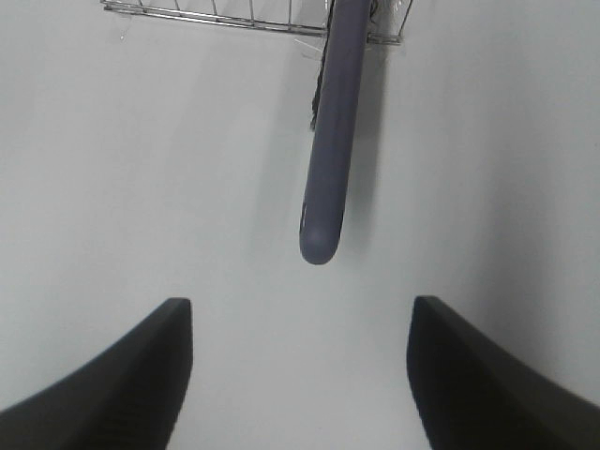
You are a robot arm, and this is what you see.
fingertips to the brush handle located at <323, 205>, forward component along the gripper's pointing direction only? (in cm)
18.9 centimetres.

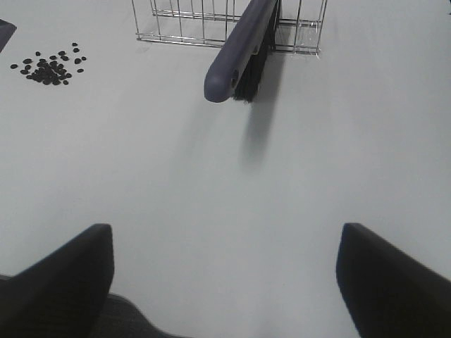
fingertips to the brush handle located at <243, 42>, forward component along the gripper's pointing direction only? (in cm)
28.0 centimetres.

